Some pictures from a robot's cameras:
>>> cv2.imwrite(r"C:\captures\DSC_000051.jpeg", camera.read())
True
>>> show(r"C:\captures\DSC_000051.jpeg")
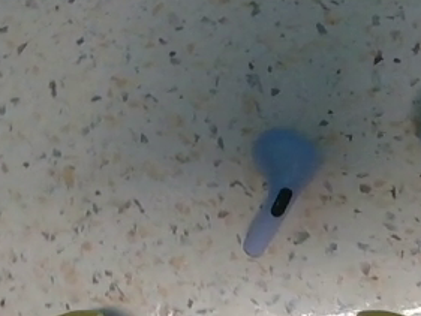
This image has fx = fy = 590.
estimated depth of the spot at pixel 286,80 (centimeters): 14.5
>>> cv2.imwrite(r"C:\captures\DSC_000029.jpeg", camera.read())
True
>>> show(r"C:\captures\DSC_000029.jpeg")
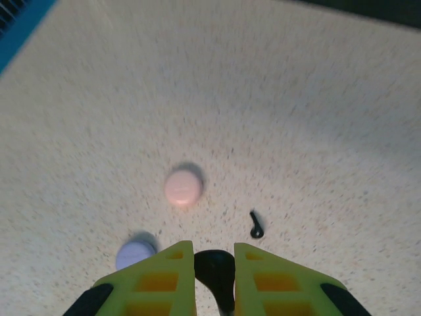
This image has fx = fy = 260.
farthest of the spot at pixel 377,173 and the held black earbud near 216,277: spot at pixel 377,173
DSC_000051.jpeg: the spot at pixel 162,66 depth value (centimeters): 15.1
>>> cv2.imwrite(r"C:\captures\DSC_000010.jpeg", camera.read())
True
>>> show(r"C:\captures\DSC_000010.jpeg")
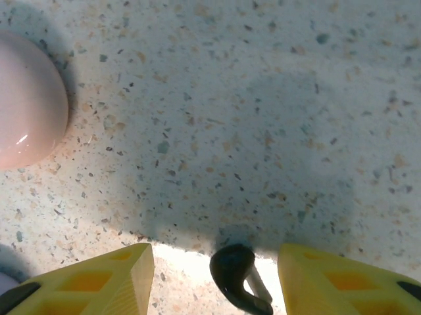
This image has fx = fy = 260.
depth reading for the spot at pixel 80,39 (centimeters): 9.3
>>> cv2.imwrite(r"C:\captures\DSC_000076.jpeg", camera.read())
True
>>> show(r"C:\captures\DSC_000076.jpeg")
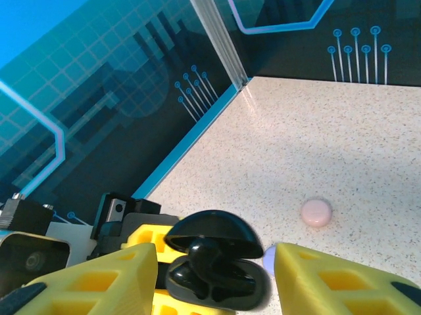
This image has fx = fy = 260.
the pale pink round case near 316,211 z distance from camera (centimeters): 43.1
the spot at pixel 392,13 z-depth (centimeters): 45.1
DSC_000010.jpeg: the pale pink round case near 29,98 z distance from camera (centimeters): 8.3
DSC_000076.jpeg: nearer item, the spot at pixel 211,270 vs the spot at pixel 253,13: spot at pixel 211,270
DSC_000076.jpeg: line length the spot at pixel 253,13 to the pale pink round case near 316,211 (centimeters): 51.3
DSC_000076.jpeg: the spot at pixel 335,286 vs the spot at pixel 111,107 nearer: spot at pixel 335,286
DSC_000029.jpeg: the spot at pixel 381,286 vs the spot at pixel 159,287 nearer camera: spot at pixel 159,287
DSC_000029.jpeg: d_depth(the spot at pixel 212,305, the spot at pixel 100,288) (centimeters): 23.2
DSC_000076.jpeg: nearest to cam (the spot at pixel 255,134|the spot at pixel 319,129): spot at pixel 319,129
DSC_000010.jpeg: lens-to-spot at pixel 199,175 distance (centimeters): 9.4
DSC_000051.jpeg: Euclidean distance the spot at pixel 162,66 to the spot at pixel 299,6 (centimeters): 3.8
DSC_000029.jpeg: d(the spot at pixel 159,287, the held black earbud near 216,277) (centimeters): 2.3
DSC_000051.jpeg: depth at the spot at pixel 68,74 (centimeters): 15.8
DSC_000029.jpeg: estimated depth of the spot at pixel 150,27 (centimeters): 43.4
